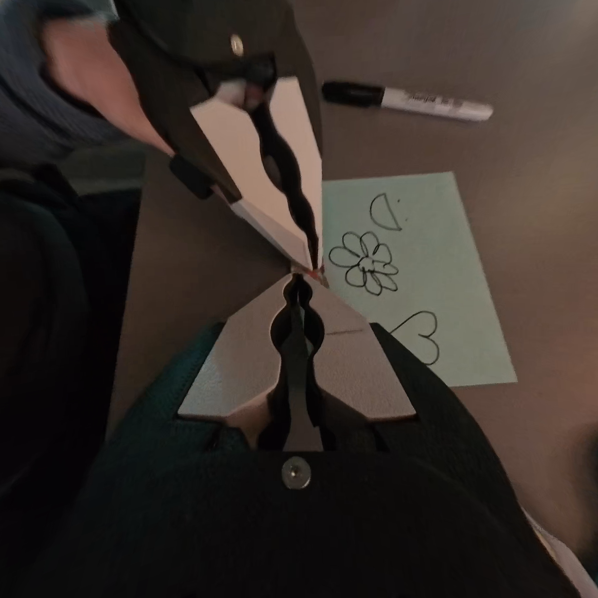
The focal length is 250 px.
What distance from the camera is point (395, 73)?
0.226 meters

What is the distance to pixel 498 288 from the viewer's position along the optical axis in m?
0.166

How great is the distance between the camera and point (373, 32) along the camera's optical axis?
24.3cm

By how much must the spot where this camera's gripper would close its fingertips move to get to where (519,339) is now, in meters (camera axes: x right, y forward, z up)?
(0.138, 0.004, -0.039)

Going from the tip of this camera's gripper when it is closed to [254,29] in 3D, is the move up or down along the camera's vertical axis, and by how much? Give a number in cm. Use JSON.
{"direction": "up", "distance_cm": 10.8}

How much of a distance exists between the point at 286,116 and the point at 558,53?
293 mm

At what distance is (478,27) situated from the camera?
0.243m

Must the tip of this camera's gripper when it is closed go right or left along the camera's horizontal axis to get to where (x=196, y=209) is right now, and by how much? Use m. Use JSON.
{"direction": "left", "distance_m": 0.077}

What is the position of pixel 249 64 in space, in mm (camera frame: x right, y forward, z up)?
(-23, 118, 111)

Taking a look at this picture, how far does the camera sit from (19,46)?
139mm

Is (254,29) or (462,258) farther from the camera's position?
(462,258)

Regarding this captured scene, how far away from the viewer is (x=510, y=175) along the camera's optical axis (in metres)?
0.192

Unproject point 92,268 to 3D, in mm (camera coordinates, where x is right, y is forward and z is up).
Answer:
(-249, 303, 37)

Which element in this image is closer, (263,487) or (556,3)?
(263,487)

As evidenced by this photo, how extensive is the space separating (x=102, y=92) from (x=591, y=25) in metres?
0.428

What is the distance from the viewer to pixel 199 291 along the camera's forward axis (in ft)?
0.552

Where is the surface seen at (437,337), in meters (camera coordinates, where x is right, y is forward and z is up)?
(0.087, 0.158, -0.024)

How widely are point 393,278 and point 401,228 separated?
3.9cm

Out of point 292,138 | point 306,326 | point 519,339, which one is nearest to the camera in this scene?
point 306,326

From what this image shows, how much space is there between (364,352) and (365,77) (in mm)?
262

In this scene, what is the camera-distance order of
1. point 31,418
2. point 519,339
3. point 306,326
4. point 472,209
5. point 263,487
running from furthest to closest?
point 31,418, point 472,209, point 519,339, point 306,326, point 263,487

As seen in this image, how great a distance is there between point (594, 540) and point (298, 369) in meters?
0.171

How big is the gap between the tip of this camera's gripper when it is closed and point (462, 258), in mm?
116

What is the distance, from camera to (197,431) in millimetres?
62

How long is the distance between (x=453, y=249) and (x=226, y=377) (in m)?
0.173

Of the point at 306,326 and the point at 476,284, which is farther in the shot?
the point at 476,284

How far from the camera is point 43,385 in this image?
23.7 centimetres
